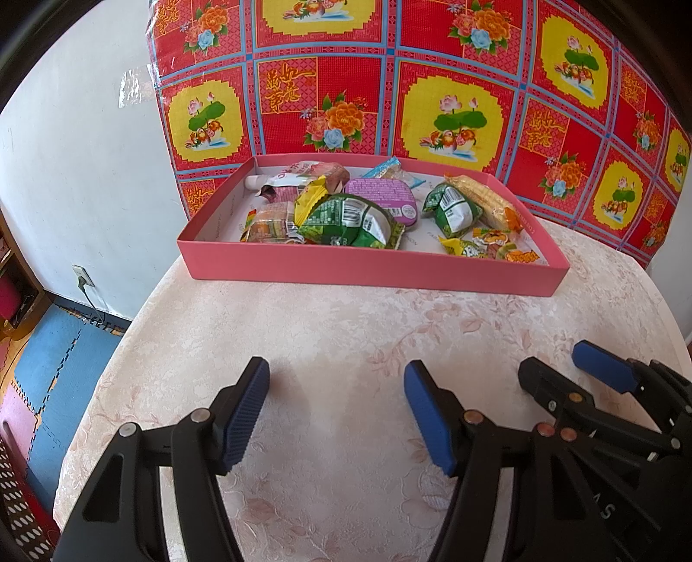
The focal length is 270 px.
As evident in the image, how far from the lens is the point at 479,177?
25.3 cm

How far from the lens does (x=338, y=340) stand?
0.452ft

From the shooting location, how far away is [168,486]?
0.257 ft

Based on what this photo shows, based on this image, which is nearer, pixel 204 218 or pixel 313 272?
pixel 313 272

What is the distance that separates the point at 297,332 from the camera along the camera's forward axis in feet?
0.464

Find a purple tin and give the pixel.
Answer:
[383, 201]

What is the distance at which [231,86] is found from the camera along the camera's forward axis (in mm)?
212

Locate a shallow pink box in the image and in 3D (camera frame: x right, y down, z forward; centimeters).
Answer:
[372,270], at (2.2, -1.4, 15.3)

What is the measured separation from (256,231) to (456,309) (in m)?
0.145

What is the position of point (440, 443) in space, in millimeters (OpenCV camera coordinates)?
(32, 45, 67)

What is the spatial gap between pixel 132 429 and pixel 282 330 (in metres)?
0.094

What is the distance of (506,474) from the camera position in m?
0.083

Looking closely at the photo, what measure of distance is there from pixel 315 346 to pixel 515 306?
14.0 centimetres

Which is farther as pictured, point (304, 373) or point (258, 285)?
point (258, 285)

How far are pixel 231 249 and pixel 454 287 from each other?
0.140 m

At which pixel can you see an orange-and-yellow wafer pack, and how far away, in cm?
[480, 199], 19.9 cm

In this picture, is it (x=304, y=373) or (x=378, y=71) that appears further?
(x=378, y=71)

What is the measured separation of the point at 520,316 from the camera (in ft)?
0.489

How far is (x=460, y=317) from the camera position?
0.148 metres

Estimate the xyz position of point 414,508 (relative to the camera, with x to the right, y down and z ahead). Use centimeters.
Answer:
(3.3, 8.8, 7.9)
